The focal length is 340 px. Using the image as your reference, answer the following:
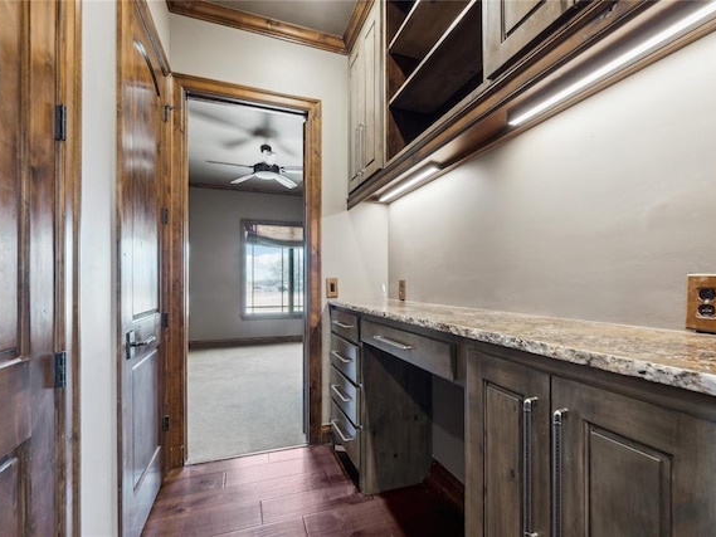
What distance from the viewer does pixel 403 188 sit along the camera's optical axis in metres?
2.16

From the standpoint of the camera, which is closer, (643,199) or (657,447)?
(657,447)

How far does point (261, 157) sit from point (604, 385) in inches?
186

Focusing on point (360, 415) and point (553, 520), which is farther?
point (360, 415)

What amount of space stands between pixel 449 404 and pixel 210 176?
5098mm

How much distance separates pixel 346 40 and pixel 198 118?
187 cm

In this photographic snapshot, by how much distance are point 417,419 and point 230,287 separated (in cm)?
479

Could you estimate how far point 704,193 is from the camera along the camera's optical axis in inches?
32.9

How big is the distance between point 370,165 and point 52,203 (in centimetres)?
146

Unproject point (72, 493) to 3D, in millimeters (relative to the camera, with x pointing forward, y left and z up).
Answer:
(985, 802, -634)

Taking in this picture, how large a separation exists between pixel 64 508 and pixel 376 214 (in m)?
2.14

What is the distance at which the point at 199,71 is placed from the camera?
223cm

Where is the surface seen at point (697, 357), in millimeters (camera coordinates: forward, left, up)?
(566, -568, -149)

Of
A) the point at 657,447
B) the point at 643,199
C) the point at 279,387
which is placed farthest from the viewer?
the point at 279,387

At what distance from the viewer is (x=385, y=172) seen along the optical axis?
1843mm

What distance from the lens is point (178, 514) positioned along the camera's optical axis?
1681 millimetres

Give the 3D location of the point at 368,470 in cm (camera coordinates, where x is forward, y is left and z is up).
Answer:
(180, -6, -106)

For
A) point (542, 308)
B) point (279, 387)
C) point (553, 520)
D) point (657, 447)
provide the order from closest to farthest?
point (657, 447), point (553, 520), point (542, 308), point (279, 387)

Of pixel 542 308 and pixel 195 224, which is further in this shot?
pixel 195 224

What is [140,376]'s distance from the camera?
5.19ft

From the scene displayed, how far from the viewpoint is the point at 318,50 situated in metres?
2.48

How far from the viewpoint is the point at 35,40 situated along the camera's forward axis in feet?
2.91

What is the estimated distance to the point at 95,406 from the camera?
1137 mm
